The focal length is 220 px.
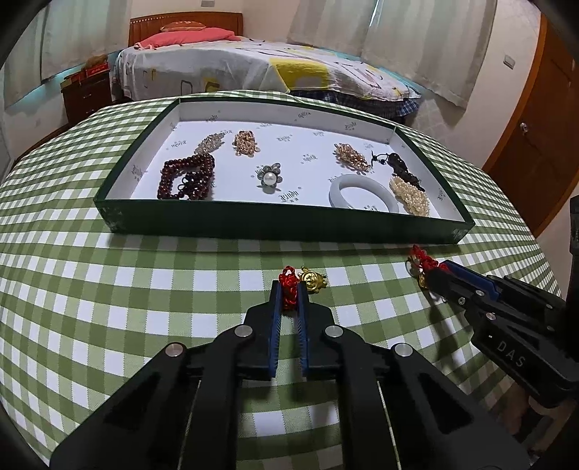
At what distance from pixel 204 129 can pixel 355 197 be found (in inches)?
7.81

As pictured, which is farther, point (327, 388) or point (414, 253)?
point (414, 253)

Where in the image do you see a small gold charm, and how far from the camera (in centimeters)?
(313, 280), 13.5 centimeters

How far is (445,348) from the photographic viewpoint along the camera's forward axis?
119 mm

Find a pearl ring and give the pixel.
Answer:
[268, 177]

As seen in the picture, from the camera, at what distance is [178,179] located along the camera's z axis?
0.585 ft

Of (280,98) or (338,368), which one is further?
(280,98)

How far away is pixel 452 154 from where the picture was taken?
0.483 meters

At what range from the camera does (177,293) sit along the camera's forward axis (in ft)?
0.388

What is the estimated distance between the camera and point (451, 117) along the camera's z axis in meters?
1.152

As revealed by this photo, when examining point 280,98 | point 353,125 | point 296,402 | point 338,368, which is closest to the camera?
point 338,368

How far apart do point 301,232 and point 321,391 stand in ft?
0.335

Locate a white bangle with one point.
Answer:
[362,193]

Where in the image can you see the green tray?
(282, 224)

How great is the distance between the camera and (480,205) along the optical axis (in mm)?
286

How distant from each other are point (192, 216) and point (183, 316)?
0.197 ft

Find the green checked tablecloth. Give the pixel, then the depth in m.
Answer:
(109, 289), 0.106 m

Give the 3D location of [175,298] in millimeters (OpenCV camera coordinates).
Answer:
(-68, 39, 116)

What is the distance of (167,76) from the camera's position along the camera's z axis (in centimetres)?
65.7

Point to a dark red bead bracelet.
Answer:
(186,177)

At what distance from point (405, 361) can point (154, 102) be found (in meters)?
0.453

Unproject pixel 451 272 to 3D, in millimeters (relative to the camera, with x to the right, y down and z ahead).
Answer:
(119, 29, 131)

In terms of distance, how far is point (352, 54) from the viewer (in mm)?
1307
